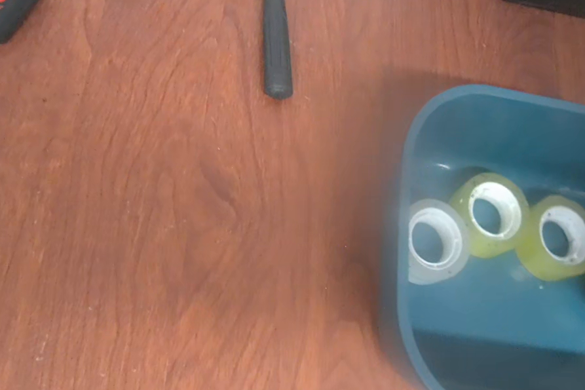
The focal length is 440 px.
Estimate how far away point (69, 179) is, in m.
0.26
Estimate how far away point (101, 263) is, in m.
0.25
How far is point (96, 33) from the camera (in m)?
0.28
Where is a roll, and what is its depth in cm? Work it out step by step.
Position in the image: (492, 189)
Edge pixels: (477, 175), (508, 250)
Span in pixels = √((508 − 477)² + (250 − 175)²) = 81 px
Actual span ≈ 4.8 cm
Depth = focal length × actual span / span in pixels = 440 × 4.8 / 81 = 26.1 cm
